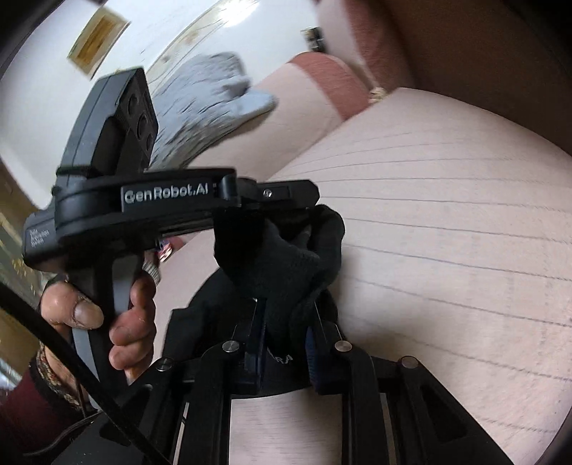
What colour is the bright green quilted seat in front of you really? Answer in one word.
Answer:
Pink
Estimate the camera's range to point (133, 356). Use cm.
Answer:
9.4
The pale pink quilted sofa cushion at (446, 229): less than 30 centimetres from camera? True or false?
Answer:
True
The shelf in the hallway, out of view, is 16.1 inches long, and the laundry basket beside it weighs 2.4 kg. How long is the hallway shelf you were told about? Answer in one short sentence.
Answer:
The hallway shelf is 16.1 inches long.
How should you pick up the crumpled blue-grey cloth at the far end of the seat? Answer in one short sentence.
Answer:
Pinch a raised fold of the cloth and lift it gently without catching the seat cover.
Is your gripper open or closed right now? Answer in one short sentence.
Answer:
My gripper is closed on some dark cloth.
